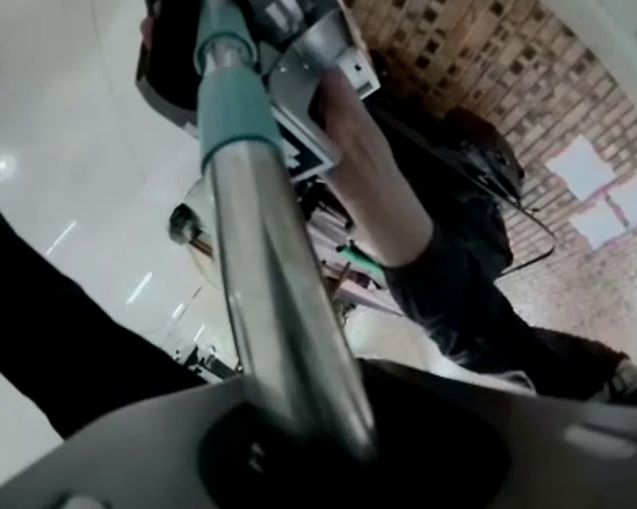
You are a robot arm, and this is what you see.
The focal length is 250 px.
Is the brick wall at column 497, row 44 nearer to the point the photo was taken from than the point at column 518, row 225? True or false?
true
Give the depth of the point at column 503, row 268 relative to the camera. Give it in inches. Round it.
35in.
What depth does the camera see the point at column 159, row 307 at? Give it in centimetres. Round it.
Approximately 118cm.
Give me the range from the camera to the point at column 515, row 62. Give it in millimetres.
Maybe 513mm.
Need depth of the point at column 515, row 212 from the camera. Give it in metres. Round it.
Maybe 0.93m.
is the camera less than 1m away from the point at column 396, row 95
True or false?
true
